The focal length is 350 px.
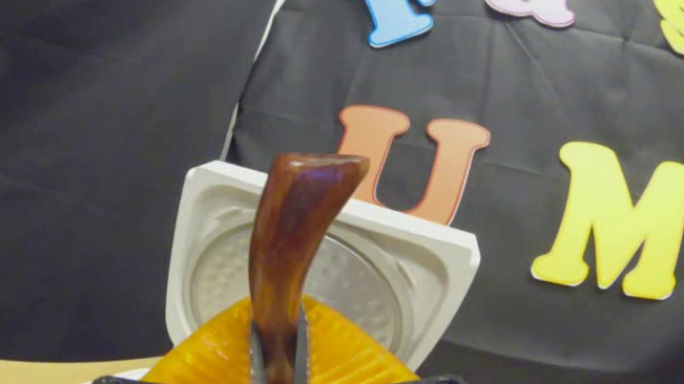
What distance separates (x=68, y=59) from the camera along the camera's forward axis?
1.711ft

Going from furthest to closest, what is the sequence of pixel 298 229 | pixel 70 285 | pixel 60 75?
pixel 70 285 > pixel 60 75 > pixel 298 229

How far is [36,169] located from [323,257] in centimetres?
72.2

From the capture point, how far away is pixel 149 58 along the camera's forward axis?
2.265 feet

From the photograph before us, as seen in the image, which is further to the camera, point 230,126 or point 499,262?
point 230,126

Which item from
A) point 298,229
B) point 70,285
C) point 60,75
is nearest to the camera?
point 298,229

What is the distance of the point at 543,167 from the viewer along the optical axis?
55.8 centimetres

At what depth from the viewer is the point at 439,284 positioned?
21.7 cm

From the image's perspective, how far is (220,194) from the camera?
264 mm

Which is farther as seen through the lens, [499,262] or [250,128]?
[250,128]

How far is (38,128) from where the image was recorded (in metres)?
0.504

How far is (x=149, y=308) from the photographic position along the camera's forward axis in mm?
804

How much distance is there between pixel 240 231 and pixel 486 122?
53.3cm

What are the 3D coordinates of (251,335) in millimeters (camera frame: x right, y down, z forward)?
(-30, 60, 110)

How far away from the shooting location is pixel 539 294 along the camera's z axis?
1.699 ft

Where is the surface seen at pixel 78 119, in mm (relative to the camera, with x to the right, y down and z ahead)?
(-599, -184, 581)

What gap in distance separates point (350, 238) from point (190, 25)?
817 millimetres

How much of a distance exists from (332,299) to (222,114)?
0.653m

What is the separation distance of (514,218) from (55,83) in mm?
1009

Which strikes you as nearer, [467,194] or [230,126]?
[467,194]

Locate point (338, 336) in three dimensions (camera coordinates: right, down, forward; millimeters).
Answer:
(1, 60, 114)

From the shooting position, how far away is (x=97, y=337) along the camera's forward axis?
685 millimetres

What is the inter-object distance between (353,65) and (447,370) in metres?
0.731
